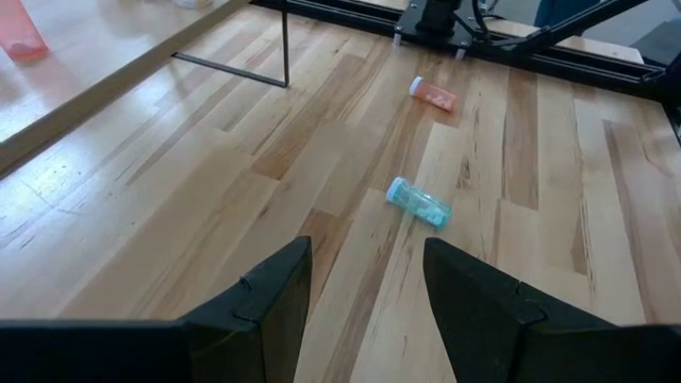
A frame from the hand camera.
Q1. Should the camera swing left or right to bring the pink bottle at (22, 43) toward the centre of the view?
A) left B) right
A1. A

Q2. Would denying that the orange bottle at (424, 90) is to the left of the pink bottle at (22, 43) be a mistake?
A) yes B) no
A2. B

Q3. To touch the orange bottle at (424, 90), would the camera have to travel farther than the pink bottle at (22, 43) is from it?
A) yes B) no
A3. A

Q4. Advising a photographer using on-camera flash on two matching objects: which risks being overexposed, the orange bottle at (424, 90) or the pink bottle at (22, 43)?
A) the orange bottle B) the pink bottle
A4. B

